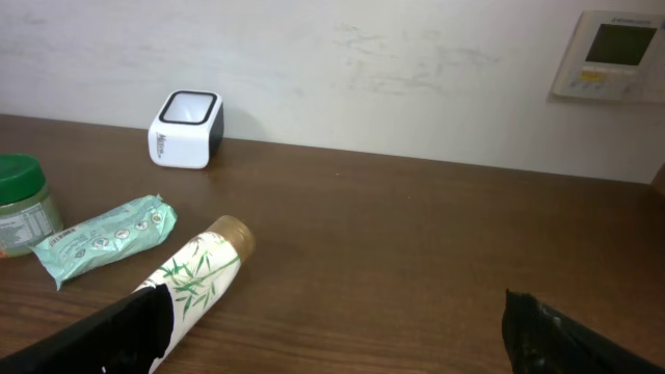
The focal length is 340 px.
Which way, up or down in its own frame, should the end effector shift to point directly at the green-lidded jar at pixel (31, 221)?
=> Down
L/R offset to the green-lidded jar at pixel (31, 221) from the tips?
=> Left by 28.8 centimetres
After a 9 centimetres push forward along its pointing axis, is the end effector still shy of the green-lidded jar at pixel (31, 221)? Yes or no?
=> Yes
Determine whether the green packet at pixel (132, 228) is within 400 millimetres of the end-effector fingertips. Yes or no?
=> Yes
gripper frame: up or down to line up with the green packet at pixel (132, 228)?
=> Down
